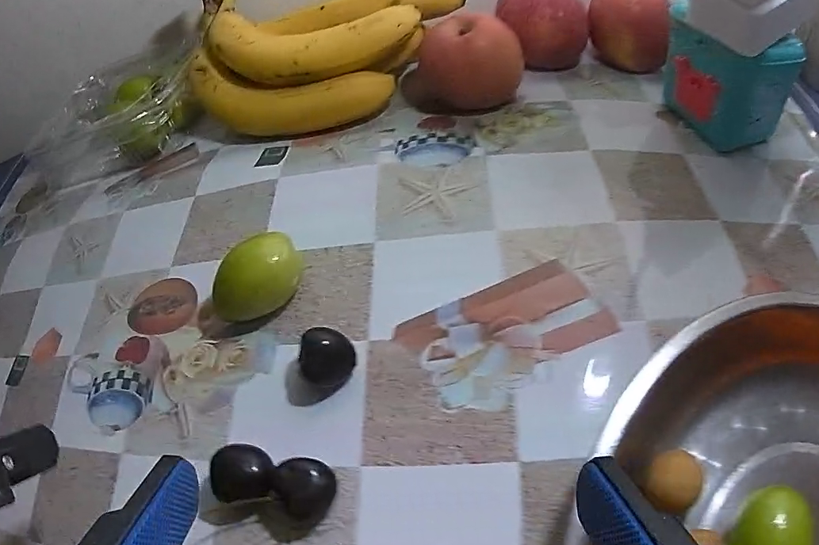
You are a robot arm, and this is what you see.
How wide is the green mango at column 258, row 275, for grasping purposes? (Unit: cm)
Approximately 5.4 centimeters.
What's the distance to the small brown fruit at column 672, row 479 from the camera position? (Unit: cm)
Approximately 15.2 centimeters.
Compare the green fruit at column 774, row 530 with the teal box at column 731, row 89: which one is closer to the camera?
The green fruit.
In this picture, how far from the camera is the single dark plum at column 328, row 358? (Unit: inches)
Approximately 8.3 inches.
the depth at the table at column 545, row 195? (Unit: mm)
Approximately 257 millimeters.
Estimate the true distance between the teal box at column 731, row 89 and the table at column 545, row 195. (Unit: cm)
Approximately 14.6 centimeters.
